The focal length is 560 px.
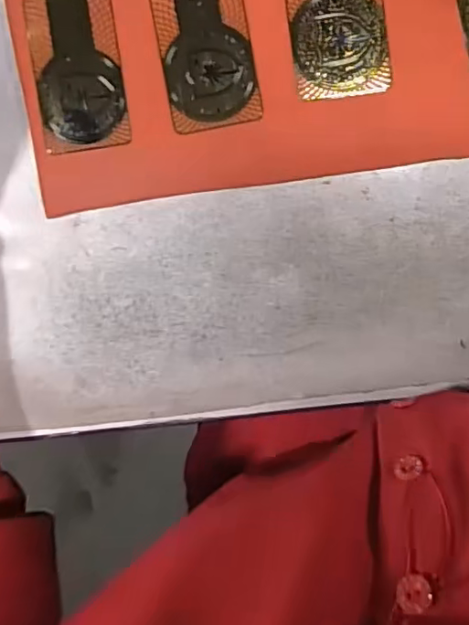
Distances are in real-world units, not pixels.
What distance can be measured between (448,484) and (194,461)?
0.274 meters

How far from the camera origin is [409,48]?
0.254m

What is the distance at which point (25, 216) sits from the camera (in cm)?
32.4

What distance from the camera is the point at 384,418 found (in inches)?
10.44

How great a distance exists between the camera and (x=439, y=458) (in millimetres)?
236

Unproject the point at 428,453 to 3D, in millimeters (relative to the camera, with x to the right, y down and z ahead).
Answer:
(81, 57, 239)

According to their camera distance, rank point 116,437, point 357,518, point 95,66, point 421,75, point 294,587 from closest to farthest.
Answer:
point 294,587
point 357,518
point 421,75
point 95,66
point 116,437

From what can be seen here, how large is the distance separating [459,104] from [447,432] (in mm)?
157

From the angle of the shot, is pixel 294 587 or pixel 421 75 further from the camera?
pixel 421 75

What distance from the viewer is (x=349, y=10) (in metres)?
0.256

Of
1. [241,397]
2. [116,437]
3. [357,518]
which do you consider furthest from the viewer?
[116,437]

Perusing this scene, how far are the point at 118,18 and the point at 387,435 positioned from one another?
0.246 m

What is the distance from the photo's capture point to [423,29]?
0.822 feet

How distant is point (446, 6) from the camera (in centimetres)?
24.5

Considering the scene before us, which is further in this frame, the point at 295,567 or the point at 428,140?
the point at 428,140

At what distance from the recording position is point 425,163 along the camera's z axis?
10.82 inches

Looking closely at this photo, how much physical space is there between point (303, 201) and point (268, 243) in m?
0.030

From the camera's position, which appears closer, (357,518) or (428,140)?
(357,518)

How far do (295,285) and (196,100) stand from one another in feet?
0.368

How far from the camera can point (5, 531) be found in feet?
1.099

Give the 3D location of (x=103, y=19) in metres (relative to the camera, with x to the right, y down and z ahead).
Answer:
(-0.069, -0.155, 0.282)

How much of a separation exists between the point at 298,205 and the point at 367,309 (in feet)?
0.220

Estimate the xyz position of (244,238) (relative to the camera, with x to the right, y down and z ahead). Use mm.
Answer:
(6, -42, 305)
